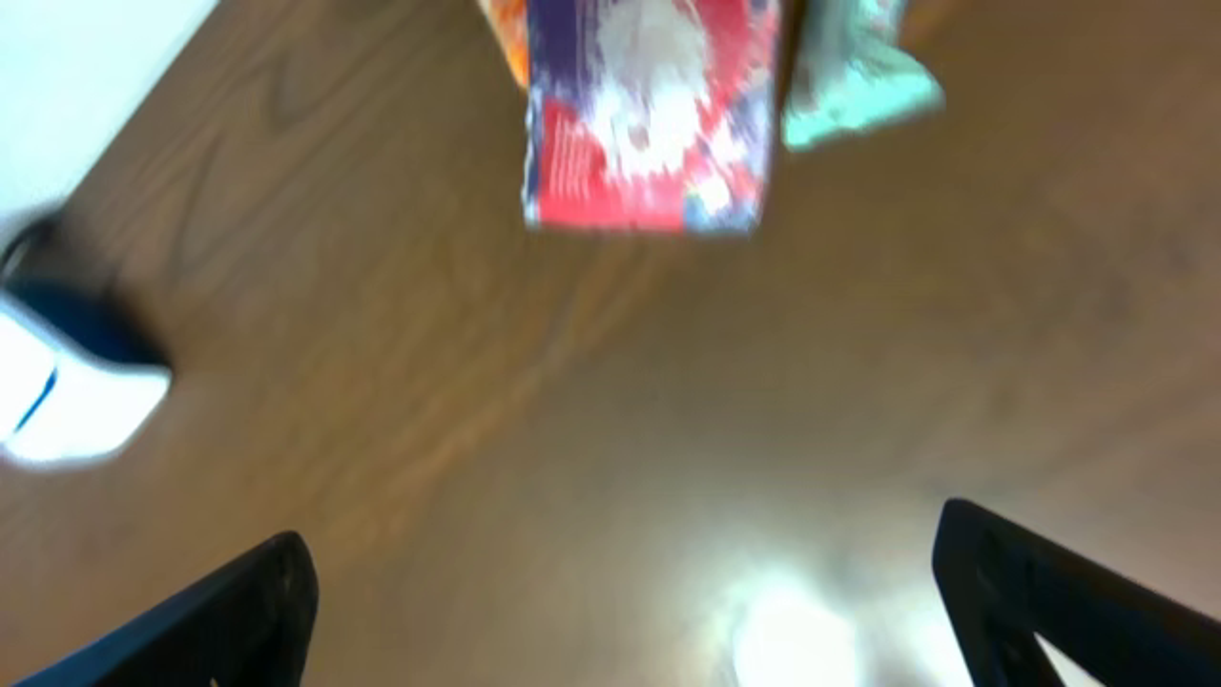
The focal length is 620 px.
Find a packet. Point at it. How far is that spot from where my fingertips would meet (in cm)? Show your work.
Where the fingertips would meet: at (603, 568), depth ≈ 9.5 cm
Packet: at (651, 117), depth ≈ 29.0 cm
Forward = object depth - fingertip depth = 29.0 - 9.5 = 19.5 cm
Right of the fingertips ≈ 2.2 cm
Down from the fingertips ≈ -14.0 cm
Distance = √(forward² + right² + down²) = √(19.5² + 2.2² + (-14.0)²) = 24.1 cm
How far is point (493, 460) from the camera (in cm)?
39.5
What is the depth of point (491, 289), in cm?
38.8
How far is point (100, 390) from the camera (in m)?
0.40
